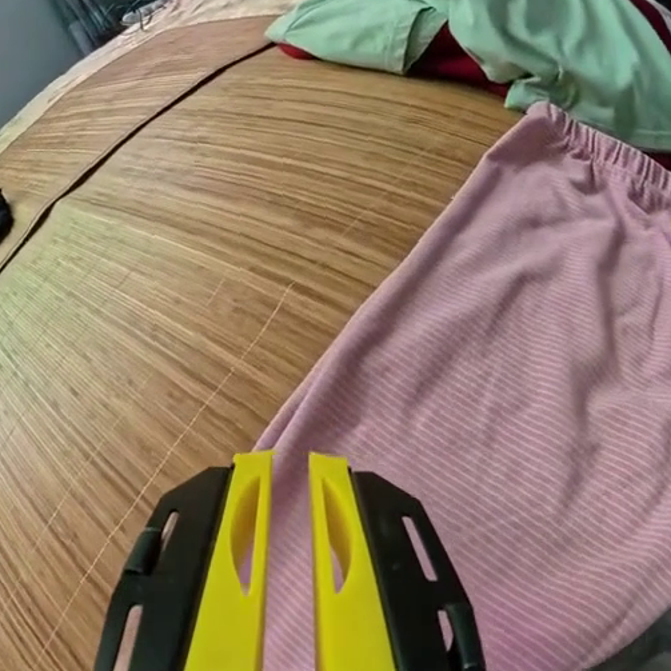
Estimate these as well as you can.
Question: distance camera the spot at pixel (x=526, y=187)
I need it in cm.
Answer: 35.6 centimetres.

Question: is the camera less than 9 centimetres away from the spot at pixel (x=91, y=639)
True or false?
Answer: False.

Question: Let me know the depth of the spot at pixel (x=220, y=235). I need it in cm.
Answer: 39.4 centimetres.

Question: What is the true 3D distance from the spot at pixel (x=374, y=191) to the spot at pixel (x=91, y=639), in cm?
Answer: 50.4 centimetres.

Question: does the spot at pixel (x=434, y=306) sit further than 10 centimetres away from the lens
True or false?
Answer: True.

Question: Which is farther away in this picture, the spot at pixel (x=503, y=575) or the spot at pixel (x=263, y=430)?
Answer: The spot at pixel (x=263, y=430).

Question: The spot at pixel (x=374, y=191) is how far from the camera, in cm?
Answer: 40.1 centimetres.

